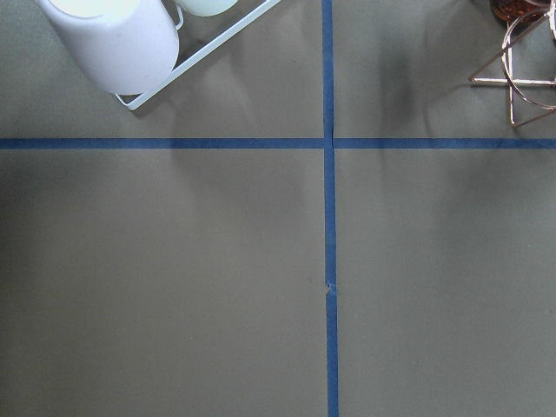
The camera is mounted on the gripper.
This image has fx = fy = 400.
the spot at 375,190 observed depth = 379 millimetres
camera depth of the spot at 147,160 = 374 millimetres
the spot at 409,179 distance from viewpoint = 380 millimetres
